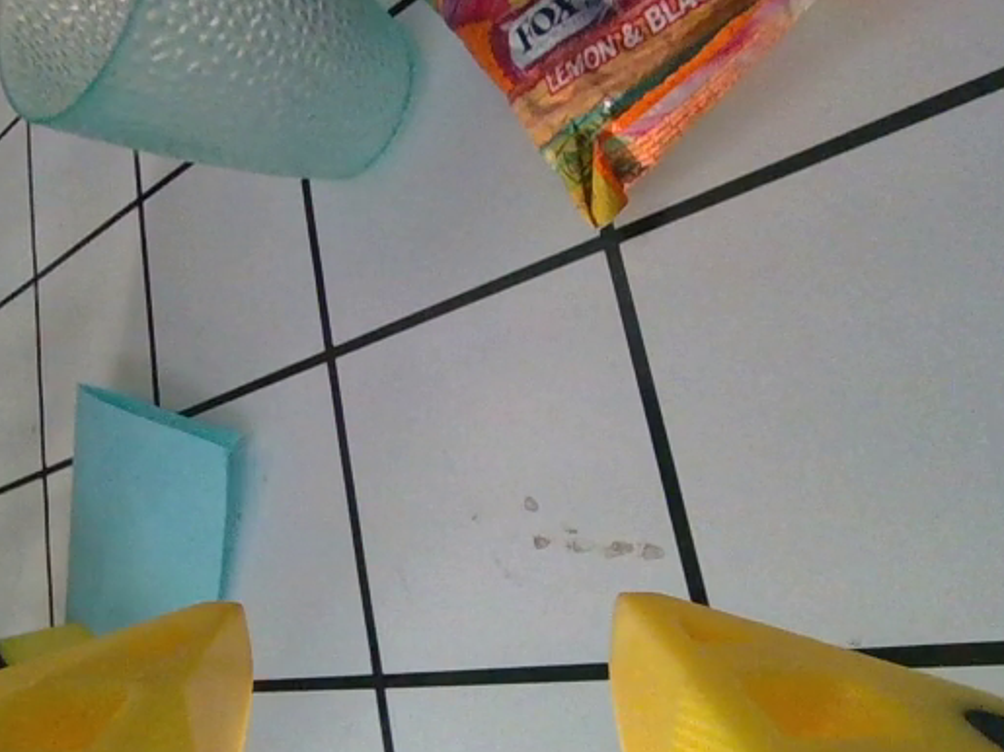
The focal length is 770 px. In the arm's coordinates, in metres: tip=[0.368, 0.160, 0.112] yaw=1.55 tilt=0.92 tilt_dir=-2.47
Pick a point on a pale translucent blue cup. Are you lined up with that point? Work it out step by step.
Pale translucent blue cup: at (178, 24)
Going straight down, the gripper lands at: (716, 575)
Gap right in the image: about -0.067 m
Gap up in the image: about 0.117 m
Image right, in the arm's axes = (cos(yaw), sin(yaw)) = (cos(1.55), sin(1.55)) = (0.021, 1.000)
Image up, in the arm's axes = (-sin(yaw), cos(yaw)) = (-1.000, 0.021)
Move = gap right * image right + gap up * image up = -0.067 * (0.021, 1.000) + 0.117 * (-1.000, 0.021) = (-0.118, -0.065) m
New position = tip + move = (0.368, 0.160) + (-0.118, -0.065) = (0.250, 0.095) m
Length of the move = sqrt((-0.118)^2 + (-0.065)^2) = 0.135 m
Lined up (within 0.02 m)? 0.135 >= 0.02, so no
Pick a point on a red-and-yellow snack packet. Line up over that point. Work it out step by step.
Red-and-yellow snack packet: at (615, 0)
Going straight down, the gripper lands at: (716, 575)
Gap right in the image: about 0.001 m
Gap up in the image: about 0.123 m
Image right, in the arm's axes = (cos(yaw), sin(yaw)) = (cos(1.55), sin(1.55)) = (0.021, 1.000)
Image up, in the arm's axes = (-sin(yaw), cos(yaw)) = (-1.000, 0.021)
Move = gap right * image right + gap up * image up = 0.001 * (0.021, 1.000) + 0.123 * (-1.000, 0.021) = (-0.123, 0.004) m
New position = tip + move = (0.368, 0.160) + (-0.123, 0.004) = (0.245, 0.164) m
Length of the move = sqrt((-0.123)^2 + 0.004^2) = 0.123 m
Already lined up (within 0.02 m)? 0.123 >= 0.02, so no
